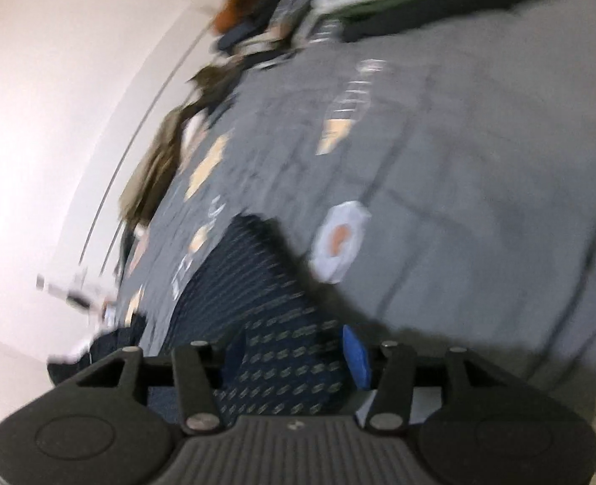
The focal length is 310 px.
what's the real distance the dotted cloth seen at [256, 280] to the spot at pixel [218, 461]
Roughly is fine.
18 cm
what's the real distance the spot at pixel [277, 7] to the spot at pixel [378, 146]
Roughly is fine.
57 cm
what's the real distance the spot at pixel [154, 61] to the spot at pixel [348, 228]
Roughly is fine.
180 cm
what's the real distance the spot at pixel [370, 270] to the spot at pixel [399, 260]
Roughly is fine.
2 cm
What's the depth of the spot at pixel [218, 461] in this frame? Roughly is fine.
4 cm
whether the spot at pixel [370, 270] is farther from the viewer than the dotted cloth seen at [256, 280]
No
